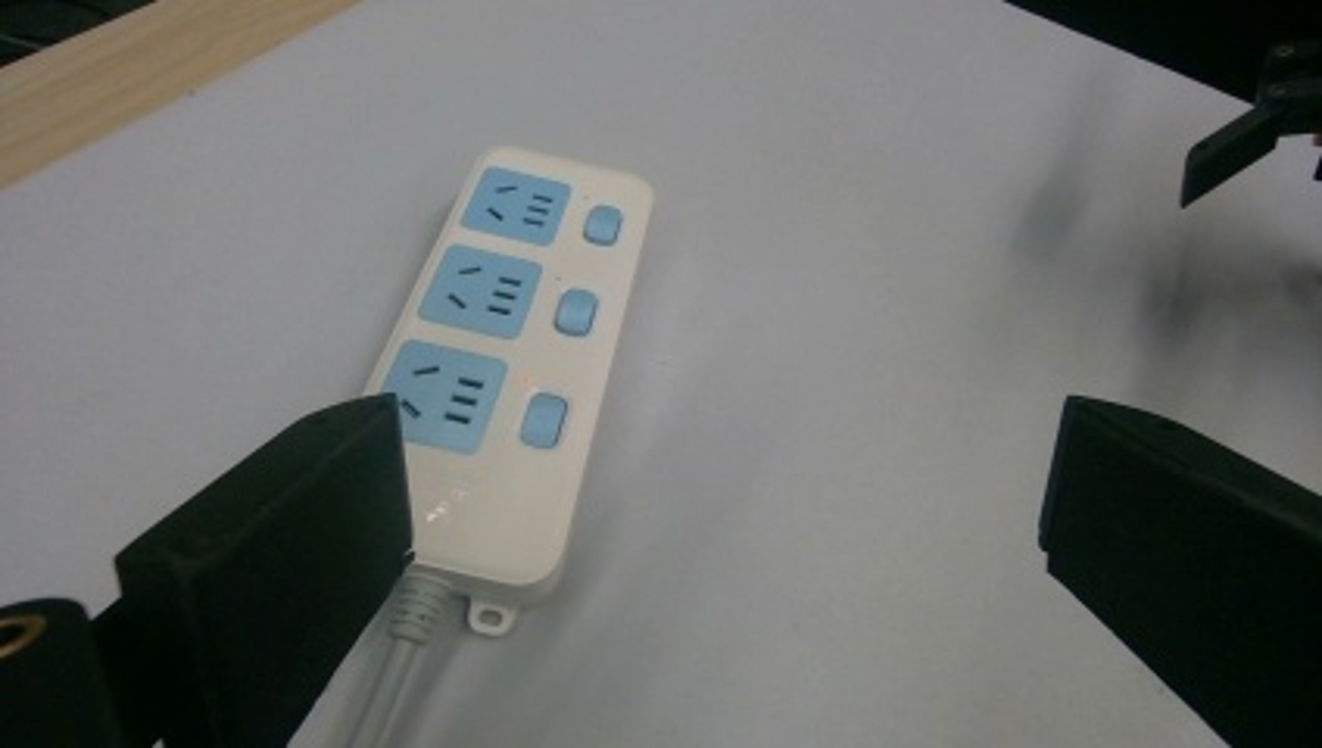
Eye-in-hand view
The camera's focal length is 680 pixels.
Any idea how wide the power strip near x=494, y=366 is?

The power strip near x=494, y=366 is approximately 69 millimeters in width.

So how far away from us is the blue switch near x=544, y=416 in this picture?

Relative to the camera, the blue switch near x=544, y=416 sits at a depth of 208 millimeters.

